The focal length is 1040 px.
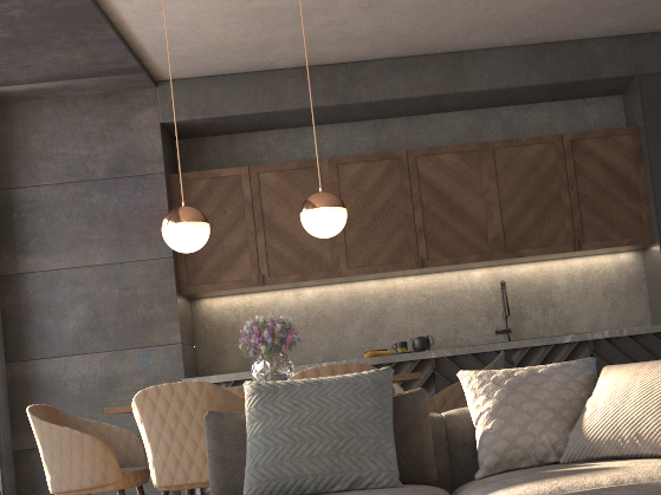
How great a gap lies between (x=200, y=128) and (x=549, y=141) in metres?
2.52

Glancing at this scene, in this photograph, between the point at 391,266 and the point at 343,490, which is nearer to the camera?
the point at 343,490

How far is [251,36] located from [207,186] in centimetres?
123

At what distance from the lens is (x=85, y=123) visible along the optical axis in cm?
755

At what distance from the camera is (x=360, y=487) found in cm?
332

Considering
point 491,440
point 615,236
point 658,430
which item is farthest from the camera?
point 615,236

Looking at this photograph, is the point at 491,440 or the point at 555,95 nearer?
the point at 491,440

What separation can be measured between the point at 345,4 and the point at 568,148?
6.75 ft

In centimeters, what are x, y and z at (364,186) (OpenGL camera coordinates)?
(25, 44, -753)

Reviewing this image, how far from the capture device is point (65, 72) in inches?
279

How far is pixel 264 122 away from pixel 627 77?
264cm

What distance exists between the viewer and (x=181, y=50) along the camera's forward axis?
700cm

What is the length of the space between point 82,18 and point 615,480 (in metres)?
4.45

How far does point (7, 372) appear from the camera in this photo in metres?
7.33

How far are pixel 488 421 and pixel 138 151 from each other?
4578 millimetres

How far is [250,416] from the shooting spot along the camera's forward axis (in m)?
3.55

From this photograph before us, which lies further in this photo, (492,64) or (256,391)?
(492,64)

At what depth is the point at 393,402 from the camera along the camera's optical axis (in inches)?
142

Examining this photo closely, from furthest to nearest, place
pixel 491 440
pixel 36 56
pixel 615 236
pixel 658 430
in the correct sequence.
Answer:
1. pixel 615 236
2. pixel 36 56
3. pixel 491 440
4. pixel 658 430

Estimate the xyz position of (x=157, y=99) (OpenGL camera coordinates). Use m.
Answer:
(-1.19, 1.02, -7.55)

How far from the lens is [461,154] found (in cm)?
752

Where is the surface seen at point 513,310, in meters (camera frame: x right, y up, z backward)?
(1.36, -0.47, -7.68)

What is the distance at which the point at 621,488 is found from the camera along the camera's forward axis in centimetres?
244
